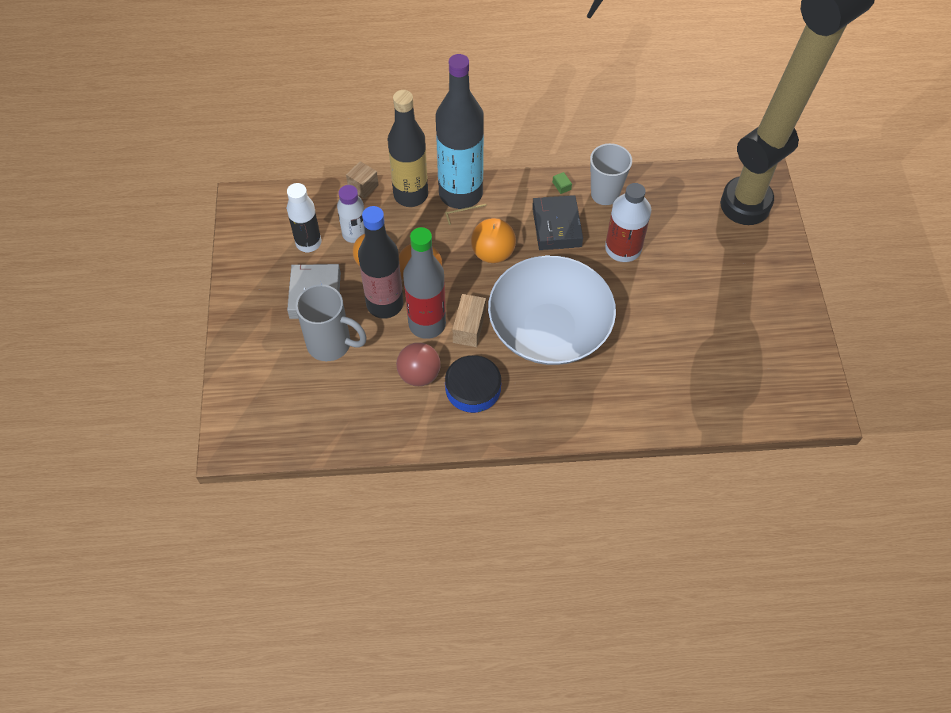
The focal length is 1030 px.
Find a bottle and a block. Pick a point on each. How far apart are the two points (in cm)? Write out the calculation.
Bottle: pixel (628, 224), depth ≈ 161.5 cm
Block: pixel (469, 320), depth ≈ 159.8 cm
Offset in the image plane ≈ 29.1 cm
Depth offset = 161.5 - 159.8 = 1.7 cm
Straight-line distance = √(offset in the image plane² + depth offset²) = √(29.1² + 1.7²) = 29.1 cm
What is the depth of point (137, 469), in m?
2.29
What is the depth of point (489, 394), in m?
1.54
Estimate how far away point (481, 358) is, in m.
1.57
